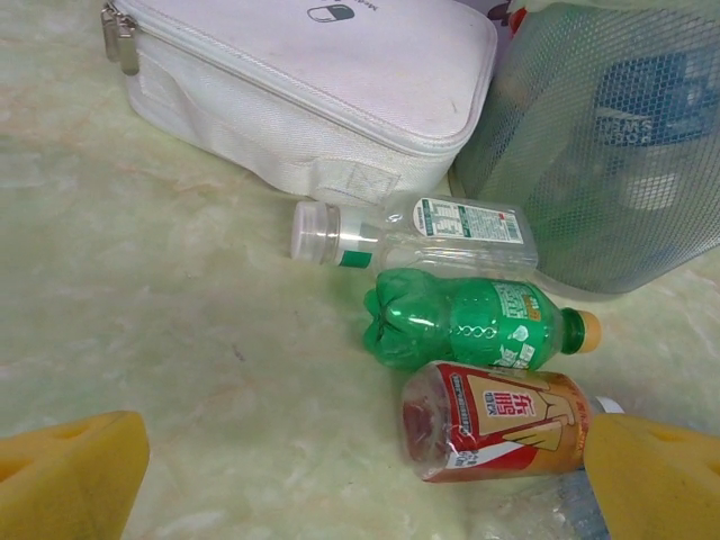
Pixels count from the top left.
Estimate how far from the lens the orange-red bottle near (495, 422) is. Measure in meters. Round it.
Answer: It's 0.22 m away.
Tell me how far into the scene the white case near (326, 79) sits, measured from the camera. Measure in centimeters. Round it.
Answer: It's 27 cm away.
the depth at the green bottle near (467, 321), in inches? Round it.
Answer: About 10 in.
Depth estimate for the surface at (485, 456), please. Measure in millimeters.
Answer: Around 216 mm.
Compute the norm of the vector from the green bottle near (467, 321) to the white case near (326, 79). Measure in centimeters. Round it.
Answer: Around 17 cm, point to point.
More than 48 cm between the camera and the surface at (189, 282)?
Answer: no
